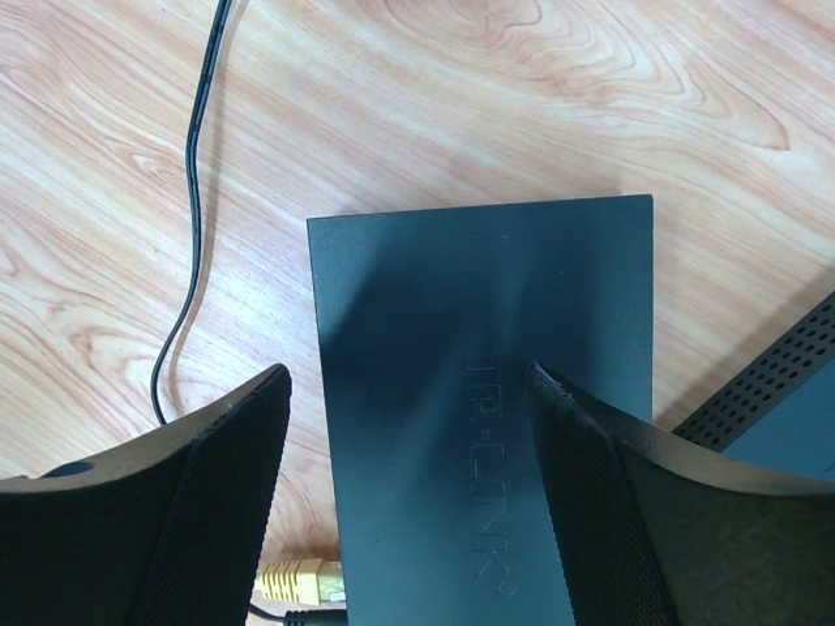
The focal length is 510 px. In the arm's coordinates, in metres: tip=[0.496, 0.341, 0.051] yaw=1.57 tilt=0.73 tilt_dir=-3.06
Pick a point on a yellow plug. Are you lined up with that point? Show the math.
Yellow plug: at (311, 581)
Spot straight below the gripper: (409, 375)
Gap right in the picture ≈ -0.036 m
Gap up in the picture ≈ -0.079 m
Picture right, in the arm's axes = (cos(yaw), sin(yaw)) = (cos(1.57), sin(1.57)) = (0.001, 1.000)
Picture up, in the arm's axes = (-sin(yaw), cos(yaw)) = (-1.000, 0.001)
Move = gap right * picture right + gap up * picture up = -0.036 * (0.001, 1.000) + (-0.079) * (-1.000, 0.001) = (0.079, -0.036) m
Target = tip + move = (0.496, 0.341) + (0.079, -0.036) = (0.575, 0.305) m
Distance to move = sqrt(0.079^2 + (-0.036)^2) = 0.087 m
Lined up (within 0.02 m)? 0.087 >= 0.02, so no
